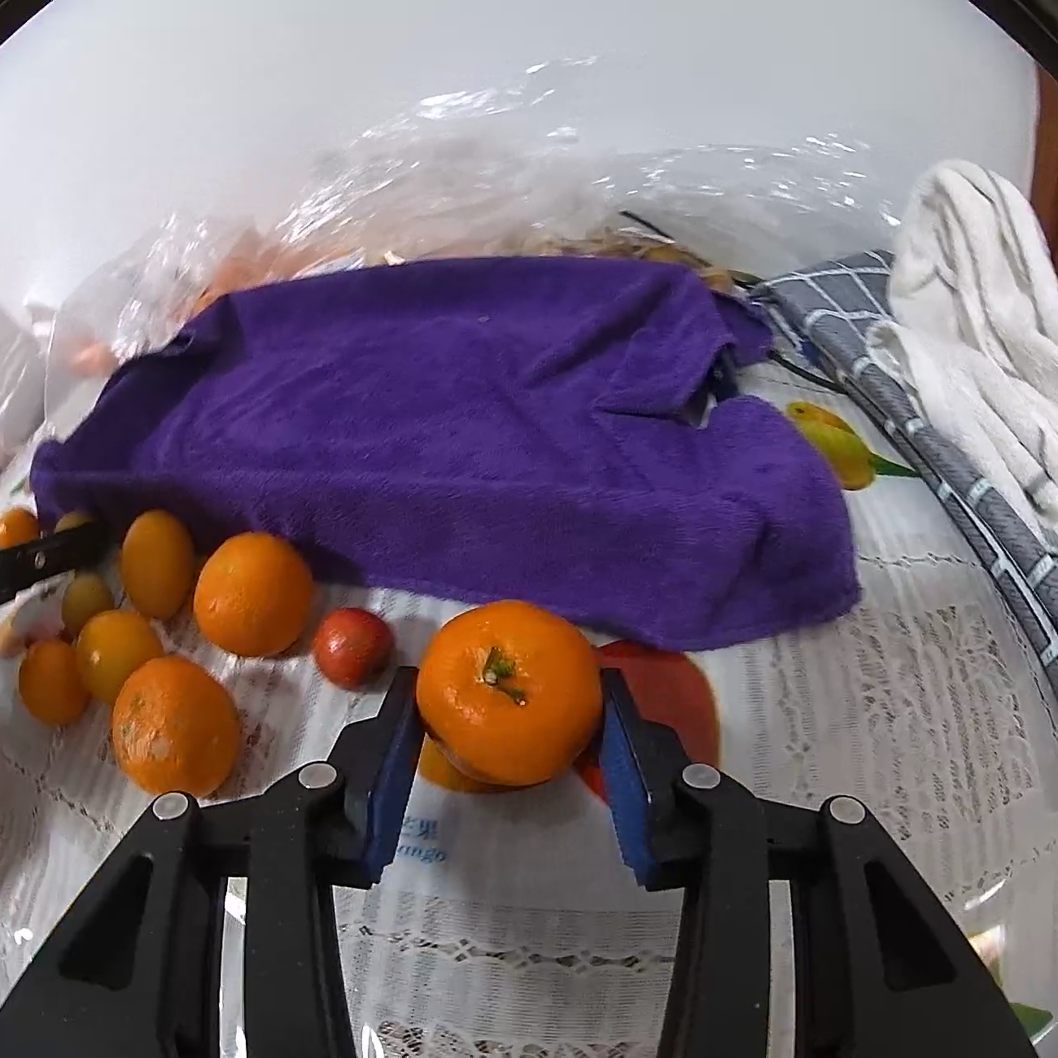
If this photo were printed across a two-page spread, which page would the grey checked cloth seen at 831,299 be on, right or left? -> right
The left gripper takes the orange seen at 509,696 and the right gripper takes the small red fruit seen at 351,640, both held across their width. Which gripper is opened further, right arm or left arm? -> left arm
Suppose the orange seen at 509,696 gets the label 'smaller item' and the small red fruit seen at 351,640 gets 'larger item'. Is that labeling mistaken? -> yes
